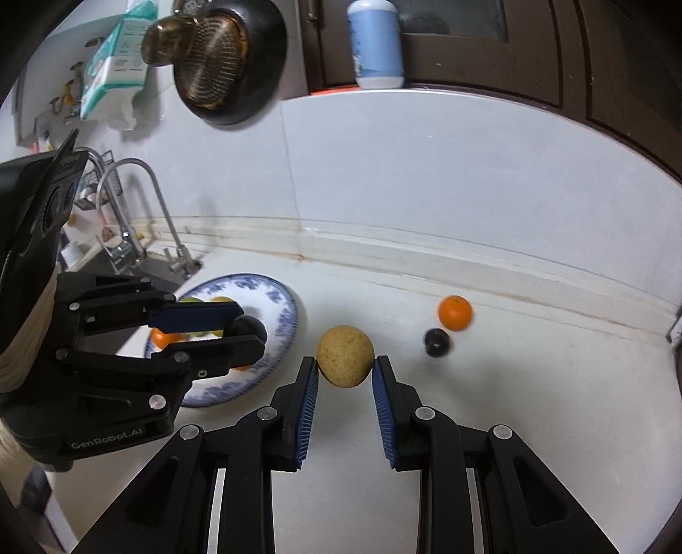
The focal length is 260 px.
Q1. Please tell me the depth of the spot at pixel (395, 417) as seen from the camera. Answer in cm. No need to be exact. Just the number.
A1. 8

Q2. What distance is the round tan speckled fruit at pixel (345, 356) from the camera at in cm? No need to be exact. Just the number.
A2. 11

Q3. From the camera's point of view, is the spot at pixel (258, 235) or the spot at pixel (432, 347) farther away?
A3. spot at pixel (258, 235)

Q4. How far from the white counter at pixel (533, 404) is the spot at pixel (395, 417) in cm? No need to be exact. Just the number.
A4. 22

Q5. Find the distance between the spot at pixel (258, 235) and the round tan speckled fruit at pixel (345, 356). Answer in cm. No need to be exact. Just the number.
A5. 37

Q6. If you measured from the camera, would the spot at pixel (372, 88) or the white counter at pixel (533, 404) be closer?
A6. white counter at pixel (533, 404)

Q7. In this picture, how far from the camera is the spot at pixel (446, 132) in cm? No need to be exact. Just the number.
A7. 24

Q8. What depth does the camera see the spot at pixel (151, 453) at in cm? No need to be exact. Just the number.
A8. 18

